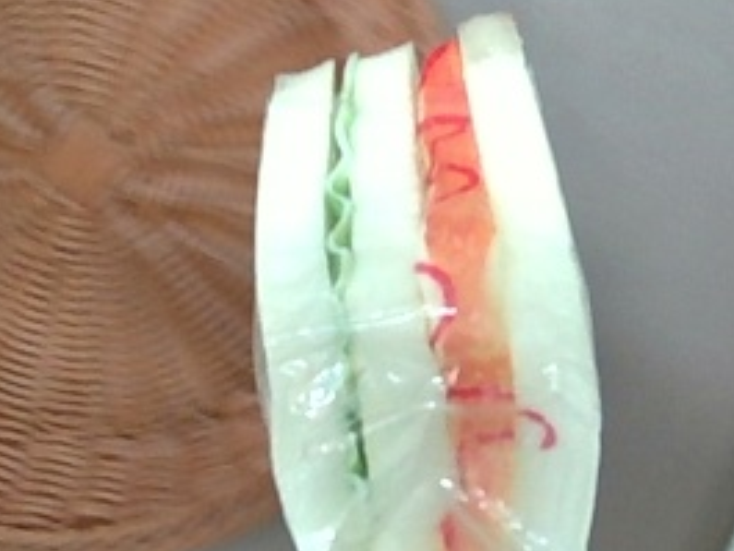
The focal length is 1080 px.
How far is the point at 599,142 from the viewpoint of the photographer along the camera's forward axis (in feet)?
1.372

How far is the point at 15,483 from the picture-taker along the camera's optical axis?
43.3 centimetres

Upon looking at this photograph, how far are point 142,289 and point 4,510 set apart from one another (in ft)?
0.319

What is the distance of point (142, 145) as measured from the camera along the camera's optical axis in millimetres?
429

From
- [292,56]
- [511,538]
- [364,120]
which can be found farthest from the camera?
[292,56]

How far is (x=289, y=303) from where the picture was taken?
0.164m

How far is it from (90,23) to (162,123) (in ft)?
0.148

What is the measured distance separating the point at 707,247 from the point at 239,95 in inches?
7.56

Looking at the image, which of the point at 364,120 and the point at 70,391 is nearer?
the point at 364,120

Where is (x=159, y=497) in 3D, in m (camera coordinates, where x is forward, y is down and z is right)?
(0.420, 0.084, -0.078)

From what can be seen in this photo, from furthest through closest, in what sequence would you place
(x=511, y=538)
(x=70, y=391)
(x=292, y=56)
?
(x=70, y=391), (x=292, y=56), (x=511, y=538)

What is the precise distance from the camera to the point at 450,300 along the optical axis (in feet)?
0.497

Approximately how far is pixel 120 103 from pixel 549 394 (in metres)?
0.318

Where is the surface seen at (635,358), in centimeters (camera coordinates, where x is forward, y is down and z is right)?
(42.7, 3.4, 10.9)

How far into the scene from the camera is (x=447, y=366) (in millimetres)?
147

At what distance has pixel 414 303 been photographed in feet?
0.500

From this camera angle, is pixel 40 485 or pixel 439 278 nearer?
pixel 439 278

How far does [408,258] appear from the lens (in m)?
0.156

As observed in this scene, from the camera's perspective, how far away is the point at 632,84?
1.357ft

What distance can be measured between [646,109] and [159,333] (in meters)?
0.212

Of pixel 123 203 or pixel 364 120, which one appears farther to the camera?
pixel 123 203

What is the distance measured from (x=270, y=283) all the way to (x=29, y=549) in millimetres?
288

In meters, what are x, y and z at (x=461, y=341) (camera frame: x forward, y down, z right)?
(0.148, 0.009, 0.013)
